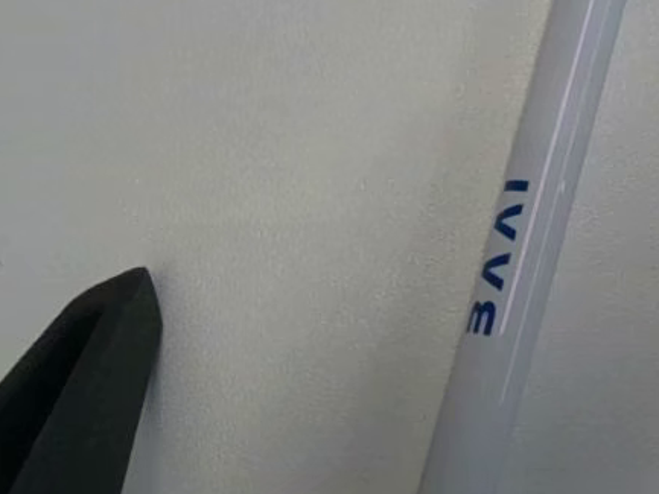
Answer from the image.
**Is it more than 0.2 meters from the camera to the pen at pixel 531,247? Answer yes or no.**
no

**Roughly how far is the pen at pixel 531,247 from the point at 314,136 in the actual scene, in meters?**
around 0.033 meters

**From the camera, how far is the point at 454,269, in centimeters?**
around 12.9 centimeters

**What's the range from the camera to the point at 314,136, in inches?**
around 5.3 inches

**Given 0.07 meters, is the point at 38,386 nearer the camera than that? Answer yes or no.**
no

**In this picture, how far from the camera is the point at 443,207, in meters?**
around 0.131 meters

